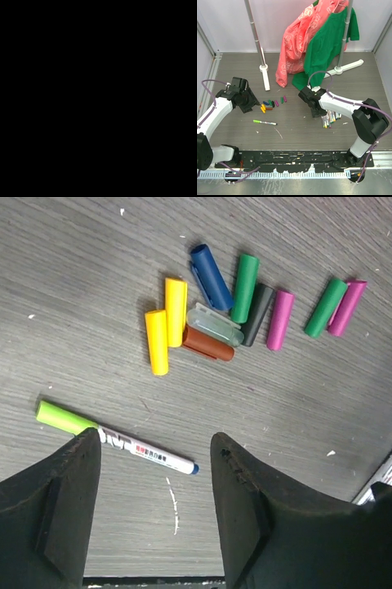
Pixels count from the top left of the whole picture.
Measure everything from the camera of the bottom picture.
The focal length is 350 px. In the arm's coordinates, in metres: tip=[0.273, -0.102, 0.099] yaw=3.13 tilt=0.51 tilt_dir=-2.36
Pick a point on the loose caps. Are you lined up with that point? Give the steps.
Loose caps: pixel (212, 320)
Where the gripper would land: (104, 360)
Error right in the picture: about 0.067 m
Error up in the picture: about 0.021 m
Picture right, in the arm's axes = (cos(yaw), sin(yaw)) = (cos(3.13), sin(3.13)) = (-1.000, 0.012)
Picture up, in the arm's axes = (-sin(yaw), cos(yaw)) = (-0.012, -1.000)
Move = error right * picture right + error up * picture up = 0.067 * (-1.000, 0.012) + 0.021 * (-0.012, -1.000) = (-0.067, -0.020) m
Target = tip + move = (0.273, -0.102) + (-0.067, -0.020) = (0.206, -0.122) m
Length of the move = sqrt((-0.067)^2 + (-0.020)^2) = 0.070 m
Lined up (within 0.02 m)? 0.070 >= 0.02, so no
